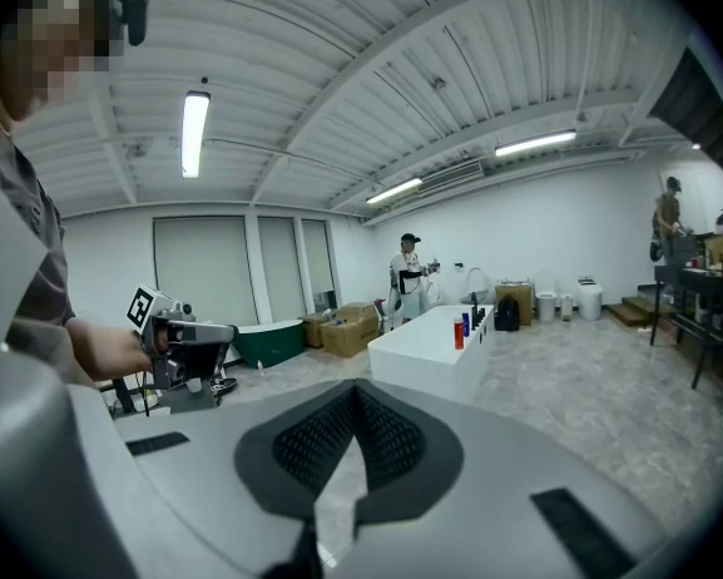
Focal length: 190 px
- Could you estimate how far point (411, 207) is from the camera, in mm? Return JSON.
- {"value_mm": 3988}
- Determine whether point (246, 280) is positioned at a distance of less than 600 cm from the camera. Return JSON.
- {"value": true}
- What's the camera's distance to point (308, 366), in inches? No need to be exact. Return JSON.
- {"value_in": 99}
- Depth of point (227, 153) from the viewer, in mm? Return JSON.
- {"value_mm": 1741}
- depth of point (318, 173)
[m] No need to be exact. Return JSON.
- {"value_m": 2.81}
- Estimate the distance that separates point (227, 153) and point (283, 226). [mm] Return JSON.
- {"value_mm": 1951}
